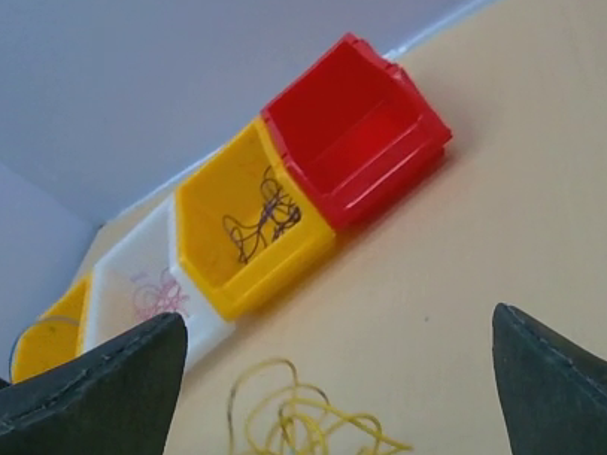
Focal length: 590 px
the red bin at (357, 135) real width: 118 mm
distance between the white bin at (140, 281) and the yellow plastic bin at (251, 231): 138 mm
